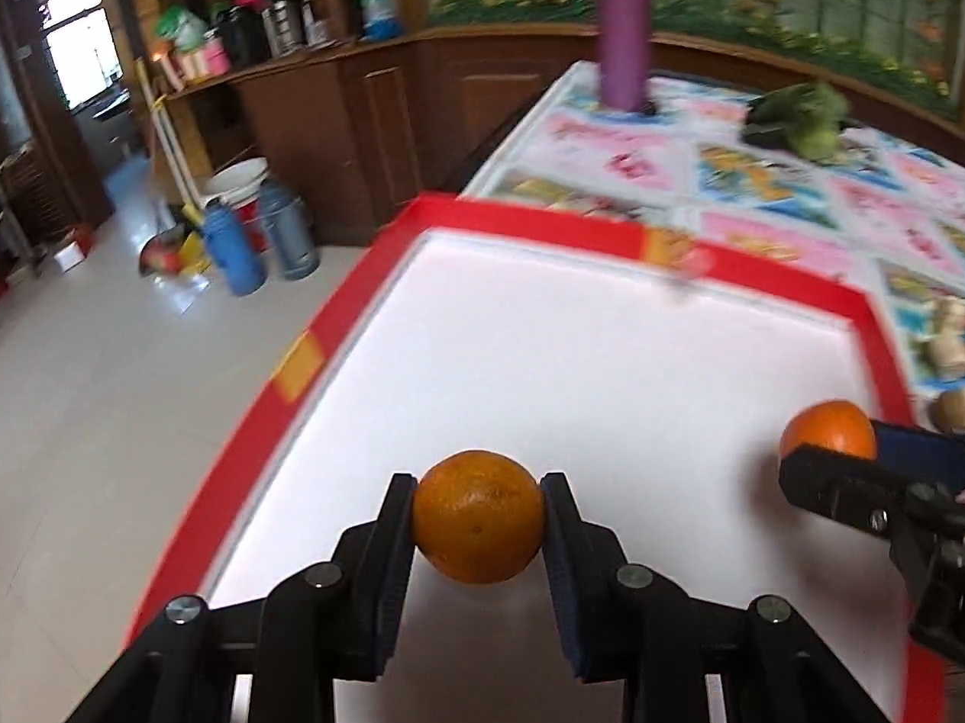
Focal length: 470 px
Checking: how far is the red-rimmed white tray from my camera right now?
A: 55.0 centimeters
B: 89.5 centimeters
C: 33.9 centimeters
D: 20.8 centimeters
-> D
The brown fruit near (478, 509) width?
A: 1.6 centimeters
B: 3.0 centimeters
C: 5.6 centimeters
-> B
How far are the red-rimmed white tray near (550, 341) and the purple flask near (618, 59) from each other?
A: 134.2 centimeters
B: 72.9 centimeters
C: 39.6 centimeters
D: 21.5 centimeters
-> C
